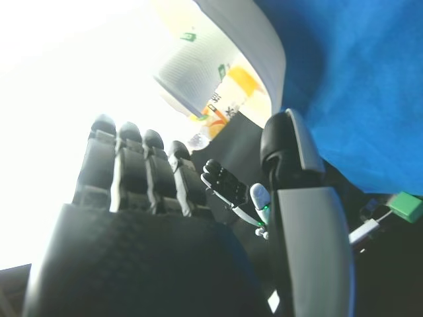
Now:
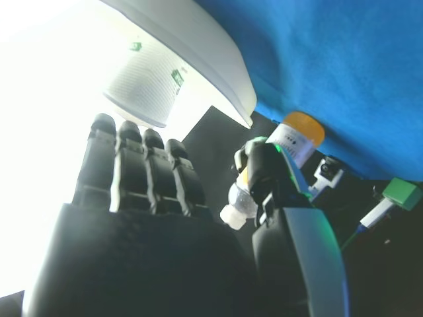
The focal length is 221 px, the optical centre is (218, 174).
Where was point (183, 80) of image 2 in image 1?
[225, 75]
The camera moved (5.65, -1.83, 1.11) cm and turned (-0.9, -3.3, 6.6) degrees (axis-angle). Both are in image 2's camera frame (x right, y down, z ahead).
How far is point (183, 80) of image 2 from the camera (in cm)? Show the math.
Same point in image 1: (225, 75)
Lens distortion: small
Without the rotation = (225, 75) rotated by (0.9, 3.3, -6.6) degrees = (226, 70)
Disparity in x = 226 - 183 = 43 px
Pixels from centre = 226 - 218 = 8 px
Depth = (focal length · move right - pixels from centre · move ahead) / disparity = (221 · 5.65 - 8 · 1.11) / 43 = (1248.65 - 8.88) / 43 = 1239.77 / 43 = 28.8 cm
